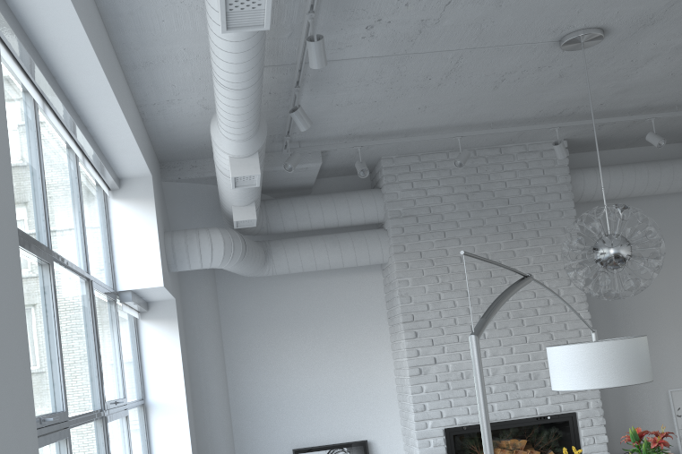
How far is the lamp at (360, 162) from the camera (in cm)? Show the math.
Opposite edges: (357, 148), (368, 176)
True size ≈ 23.3 cm
Size in the image = sqrt((368 - 357)^2 + (176 - 148)^2) = 30 px
Focal length ≈ 790 px
Distance from the camera = focal length * true size / size in the image = 790 * 23.3 / 30 = 613.6 cm
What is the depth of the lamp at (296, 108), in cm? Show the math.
Opposite edges: (294, 86), (308, 129)
True size ≈ 26.3 cm
Size in the image = sqrt((308 - 294)^2 + (129 - 86)^2) = 45 px
Distance from the camera = focal length * true size / size in the image = 790 * 26.3 / 45 = 461.7 cm
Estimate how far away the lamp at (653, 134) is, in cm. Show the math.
Opposite edges: (650, 119), (665, 145)
True size ≈ 23.6 cm
Size in the image = sqrt((665 - 650)^2 + (145 - 119)^2) = 30 px
Distance from the camera = focal length * true size / size in the image = 790 * 23.6 / 30 = 621.5 cm
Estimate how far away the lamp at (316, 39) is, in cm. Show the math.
Opposite edges: (312, 9), (319, 69)
True size ≈ 28.4 cm
Size in the image = sqrt((319 - 312)^2 + (69 - 9)^2) = 60 px
Distance from the camera = focal length * true size / size in the image = 790 * 28.4 / 60 = 373.9 cm
